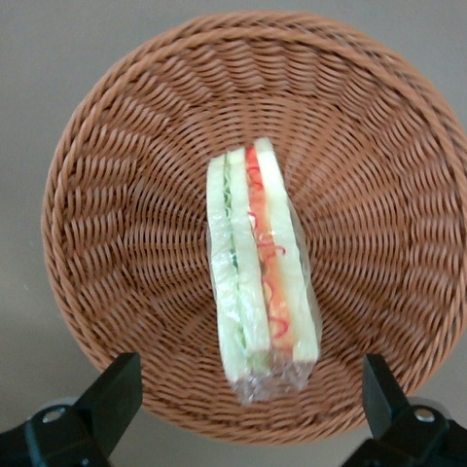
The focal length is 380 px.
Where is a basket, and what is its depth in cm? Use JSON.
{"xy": [407, 195], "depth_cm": 27.9}
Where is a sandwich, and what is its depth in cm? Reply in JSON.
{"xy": [260, 273], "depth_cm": 20.4}
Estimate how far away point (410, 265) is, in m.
0.289
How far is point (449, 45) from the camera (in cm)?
27.2
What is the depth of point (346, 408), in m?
0.281
